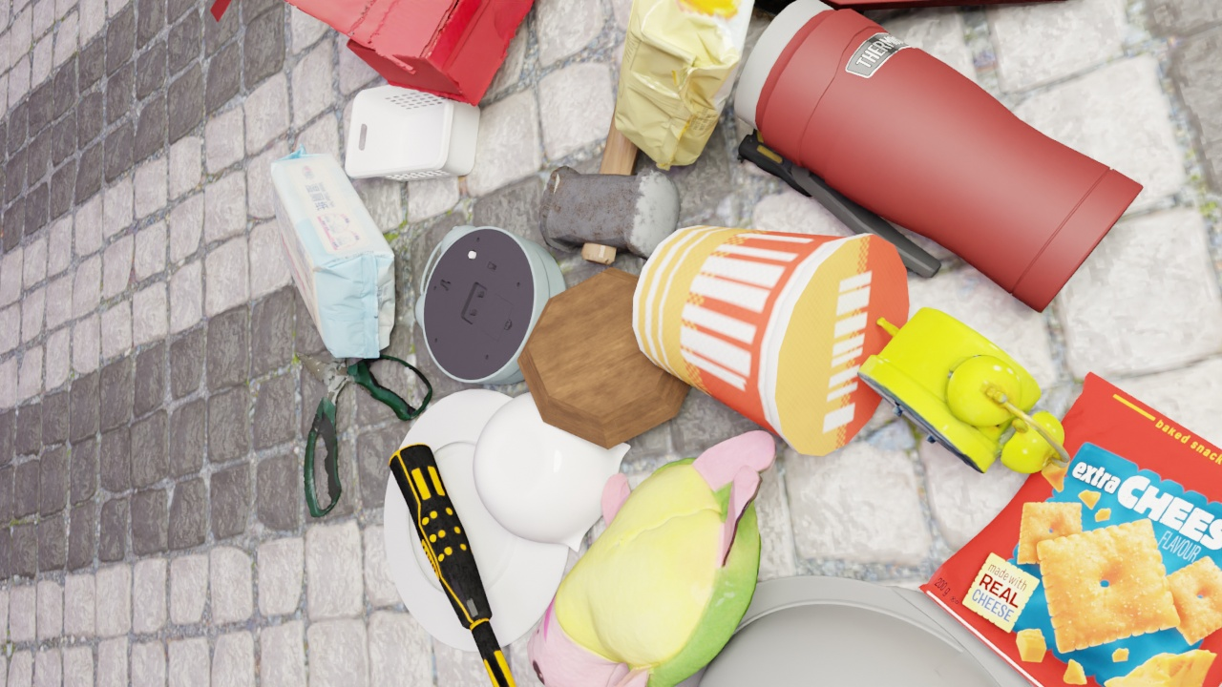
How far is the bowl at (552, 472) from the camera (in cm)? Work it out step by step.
Endpoints: (475, 445), (601, 510)
True size ≈ 10.2 cm
Size in pixels = √((601 − 475)² + (510 − 445)²) = 142 px
Focal length ≈ 880 px
Depth = focal length × true size / size in pixels = 880 × 10.2 / 142 = 63.2 cm
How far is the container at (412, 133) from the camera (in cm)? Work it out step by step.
Endpoints: (347, 133), (478, 133)
True size ≈ 11.5 cm
Size in pixels = 478 − 347 = 131 px
Depth = focal length × true size / size in pixels = 880 × 11.5 / 131 = 77.3 cm
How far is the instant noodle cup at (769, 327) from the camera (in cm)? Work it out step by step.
Endpoints: (631, 319), (908, 319)
True size ≈ 16.4 cm
Size in pixels = 908 − 631 = 277 px
Depth = focal length × true size / size in pixels = 880 × 16.4 / 277 = 52.1 cm
